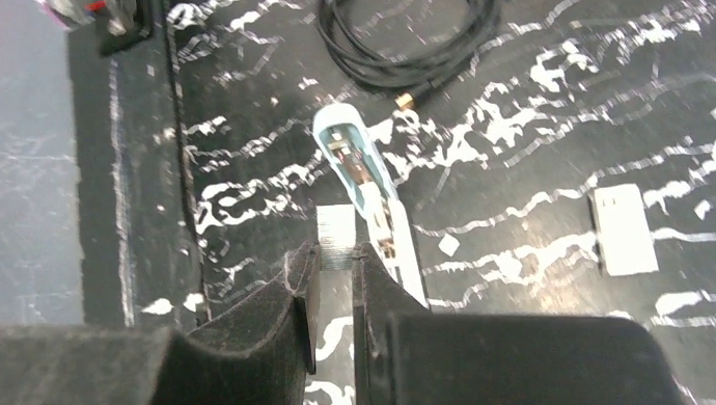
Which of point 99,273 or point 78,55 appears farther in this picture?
point 78,55

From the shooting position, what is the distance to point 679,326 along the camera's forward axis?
284 mm

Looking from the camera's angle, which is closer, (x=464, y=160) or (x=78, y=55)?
(x=464, y=160)

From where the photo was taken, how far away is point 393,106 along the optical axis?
1.223 feet

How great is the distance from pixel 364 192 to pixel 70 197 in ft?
1.085

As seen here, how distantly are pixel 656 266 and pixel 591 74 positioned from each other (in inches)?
5.73

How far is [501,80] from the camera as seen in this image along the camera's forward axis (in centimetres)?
35.1

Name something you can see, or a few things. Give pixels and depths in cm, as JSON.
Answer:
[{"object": "stapler", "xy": [359, 168], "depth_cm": 29.2}, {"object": "staples", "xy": [335, 237], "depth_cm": 14.6}]

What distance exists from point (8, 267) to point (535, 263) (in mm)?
510

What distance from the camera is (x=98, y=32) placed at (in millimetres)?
491

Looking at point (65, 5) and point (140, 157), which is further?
point (65, 5)

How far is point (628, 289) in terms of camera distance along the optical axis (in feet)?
0.973

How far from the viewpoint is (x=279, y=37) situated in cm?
42.1

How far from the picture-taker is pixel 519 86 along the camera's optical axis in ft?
1.134

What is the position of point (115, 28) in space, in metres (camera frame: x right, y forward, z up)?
(-0.260, 0.479, 0.187)

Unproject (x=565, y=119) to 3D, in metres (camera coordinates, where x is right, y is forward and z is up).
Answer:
(0.153, 0.331, 0.061)

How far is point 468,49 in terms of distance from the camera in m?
0.354

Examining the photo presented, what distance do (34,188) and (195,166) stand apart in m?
0.201
